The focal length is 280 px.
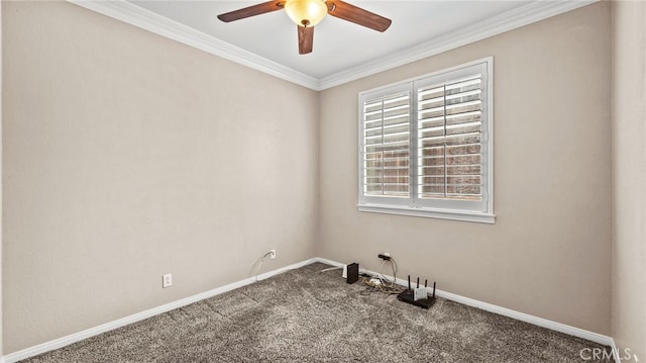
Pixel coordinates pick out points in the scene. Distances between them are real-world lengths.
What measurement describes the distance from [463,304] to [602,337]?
911mm

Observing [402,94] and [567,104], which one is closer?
[567,104]

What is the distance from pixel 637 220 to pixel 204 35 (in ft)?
11.0

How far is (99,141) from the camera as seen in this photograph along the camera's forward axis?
212 centimetres

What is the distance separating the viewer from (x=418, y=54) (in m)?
2.90

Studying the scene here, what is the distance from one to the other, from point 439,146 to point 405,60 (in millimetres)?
1030

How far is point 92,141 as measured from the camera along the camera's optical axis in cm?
209

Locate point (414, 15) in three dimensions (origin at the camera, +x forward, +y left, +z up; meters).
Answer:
(2.35, -0.77, 1.39)

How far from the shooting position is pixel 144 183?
2354 millimetres

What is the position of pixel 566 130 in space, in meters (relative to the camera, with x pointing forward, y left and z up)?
(2.11, -1.84, 0.38)

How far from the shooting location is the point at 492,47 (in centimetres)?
246

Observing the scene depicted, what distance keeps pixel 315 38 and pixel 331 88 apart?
3.54ft

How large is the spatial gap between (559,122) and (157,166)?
3.28 meters

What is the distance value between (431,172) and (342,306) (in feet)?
5.16

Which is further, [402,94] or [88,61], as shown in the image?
[402,94]

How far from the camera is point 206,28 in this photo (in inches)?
101

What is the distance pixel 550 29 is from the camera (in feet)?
7.13

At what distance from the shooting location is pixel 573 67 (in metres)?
2.07

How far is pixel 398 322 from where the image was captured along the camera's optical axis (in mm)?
2303

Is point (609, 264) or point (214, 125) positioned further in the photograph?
point (214, 125)

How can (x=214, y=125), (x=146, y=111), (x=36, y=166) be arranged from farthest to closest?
(x=214, y=125)
(x=146, y=111)
(x=36, y=166)

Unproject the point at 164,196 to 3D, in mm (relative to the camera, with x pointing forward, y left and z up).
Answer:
(2467, 1406, -134)

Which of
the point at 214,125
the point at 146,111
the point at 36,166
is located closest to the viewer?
the point at 36,166
